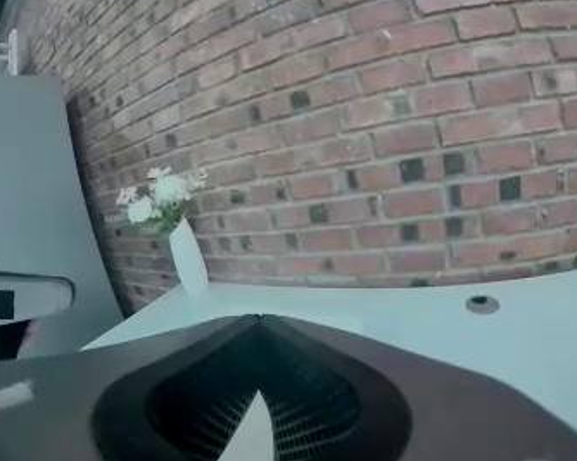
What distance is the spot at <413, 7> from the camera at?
343 mm
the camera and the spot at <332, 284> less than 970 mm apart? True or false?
true
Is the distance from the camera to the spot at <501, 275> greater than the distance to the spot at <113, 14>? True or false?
false
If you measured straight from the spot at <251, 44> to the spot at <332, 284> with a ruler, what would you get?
555 mm
